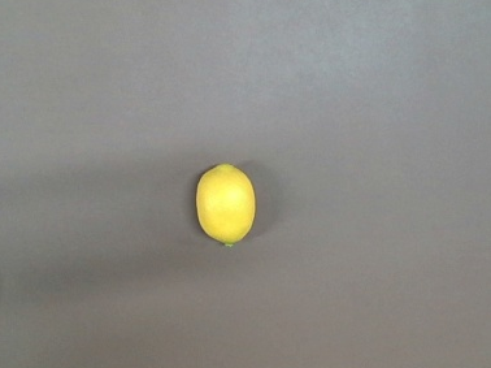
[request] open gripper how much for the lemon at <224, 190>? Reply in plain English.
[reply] Side to side, the width of the lemon at <224, 190> is about 0.06m.
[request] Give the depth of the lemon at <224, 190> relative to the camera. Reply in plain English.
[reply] The distance between the lens and the lemon at <224, 190> is 0.53m.
